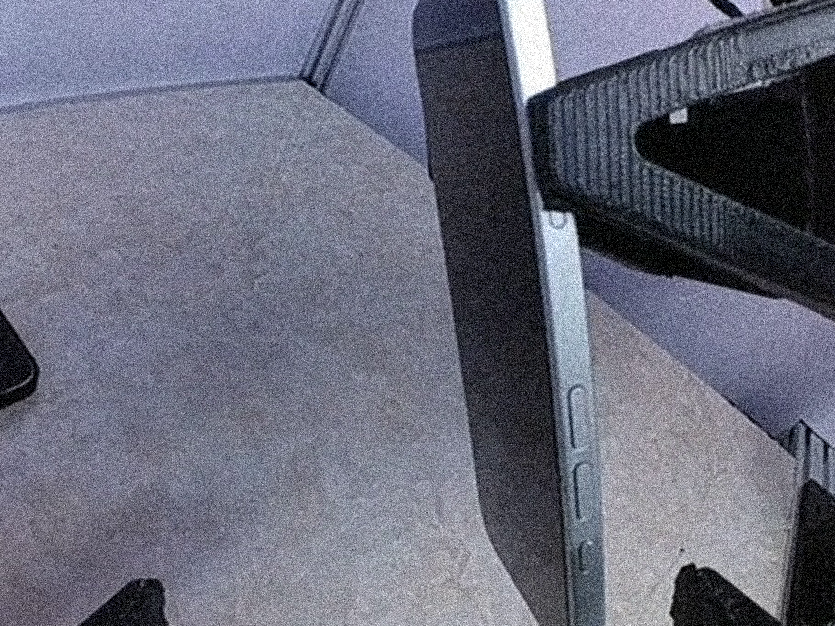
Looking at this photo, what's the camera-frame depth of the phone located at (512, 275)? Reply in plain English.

I'd say 11.4 cm.

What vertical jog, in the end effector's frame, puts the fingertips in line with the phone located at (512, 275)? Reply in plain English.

That's 4.0 cm up, gripper frame.

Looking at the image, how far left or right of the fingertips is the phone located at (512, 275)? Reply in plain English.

I'd say 1.7 cm right.

